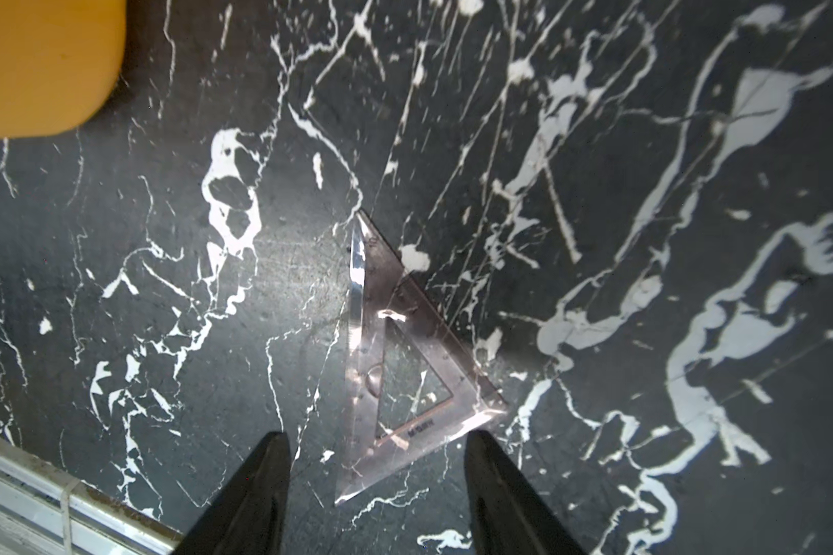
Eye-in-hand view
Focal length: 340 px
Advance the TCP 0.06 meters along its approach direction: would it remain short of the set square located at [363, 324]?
No.

